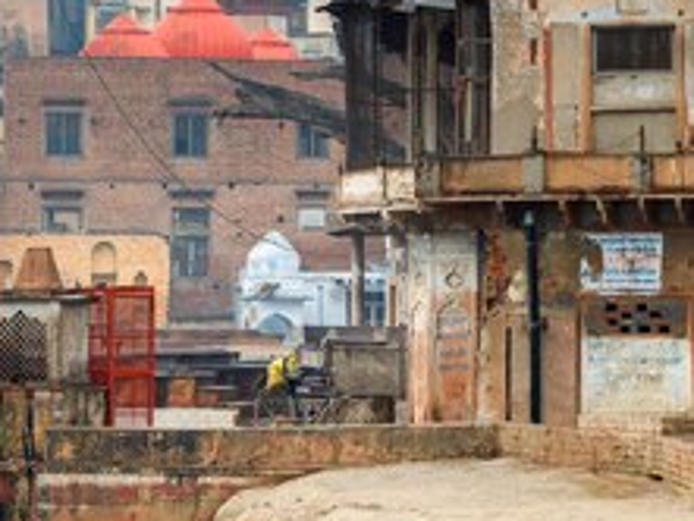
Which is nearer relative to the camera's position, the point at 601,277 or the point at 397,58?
the point at 601,277

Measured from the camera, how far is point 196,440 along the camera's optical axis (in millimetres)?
38455

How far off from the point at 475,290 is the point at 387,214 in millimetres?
2961

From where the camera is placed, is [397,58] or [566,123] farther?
[397,58]

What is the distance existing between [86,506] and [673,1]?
7.37 metres

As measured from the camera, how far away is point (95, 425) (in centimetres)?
4024

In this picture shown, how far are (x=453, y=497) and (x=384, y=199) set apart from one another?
12.2m

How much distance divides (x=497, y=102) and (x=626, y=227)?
174 cm

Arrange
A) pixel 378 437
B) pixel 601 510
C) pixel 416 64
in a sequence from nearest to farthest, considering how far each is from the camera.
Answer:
pixel 601 510, pixel 378 437, pixel 416 64

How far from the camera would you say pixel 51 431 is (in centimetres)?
3911

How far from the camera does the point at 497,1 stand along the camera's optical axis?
1620 inches

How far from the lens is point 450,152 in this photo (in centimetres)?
4409

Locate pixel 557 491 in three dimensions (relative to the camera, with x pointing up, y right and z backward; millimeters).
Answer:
(-1813, 1652, -33836)

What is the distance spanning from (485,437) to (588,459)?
314 cm

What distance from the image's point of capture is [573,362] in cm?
4138

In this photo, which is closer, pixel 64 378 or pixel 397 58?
pixel 64 378

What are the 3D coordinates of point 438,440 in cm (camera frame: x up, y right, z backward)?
(-163, 82, -3879)

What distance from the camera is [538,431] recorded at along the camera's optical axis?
3777 cm

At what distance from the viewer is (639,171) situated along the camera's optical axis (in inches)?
1578

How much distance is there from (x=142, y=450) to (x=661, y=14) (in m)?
6.56

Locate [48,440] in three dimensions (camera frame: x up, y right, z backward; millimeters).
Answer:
(-1648, -2722, -39205)

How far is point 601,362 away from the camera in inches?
1619

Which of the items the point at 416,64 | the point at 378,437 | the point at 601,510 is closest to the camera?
the point at 601,510
